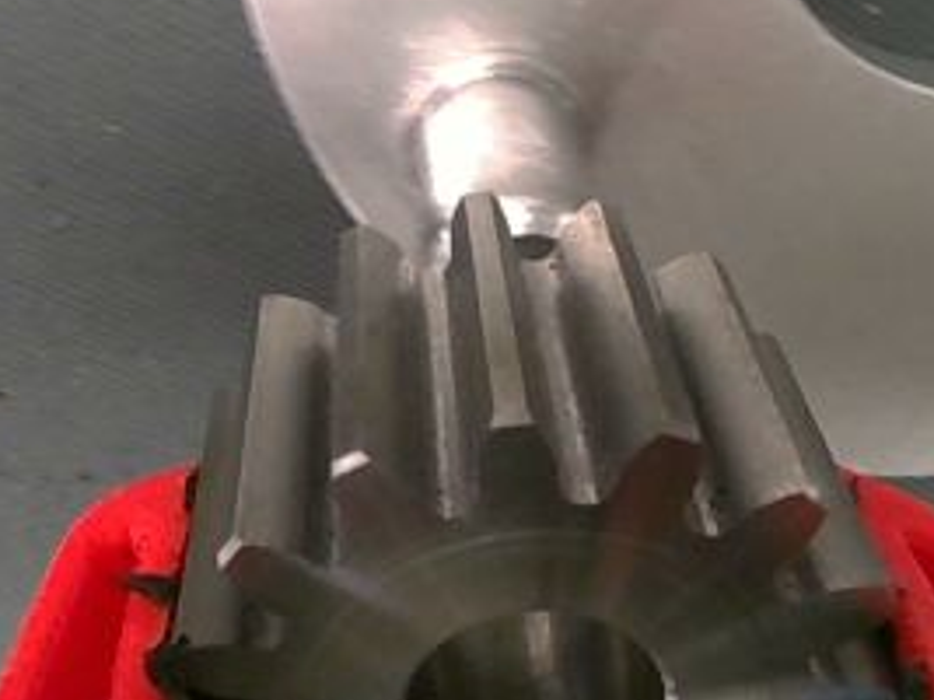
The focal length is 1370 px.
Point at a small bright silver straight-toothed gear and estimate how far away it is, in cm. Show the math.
Pixel: (536, 589)
Edges: (187, 567), (879, 567)
Size in pixels = 879 − 187 = 692 px
Physical size ≈ 3.9 cm
Depth = focal length × physical size ÷ size in pixels = 1370 × 3.9 ÷ 692 = 7.7 cm
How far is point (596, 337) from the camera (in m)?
0.078
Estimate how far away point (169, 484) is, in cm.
8.8
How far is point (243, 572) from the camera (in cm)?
7.3
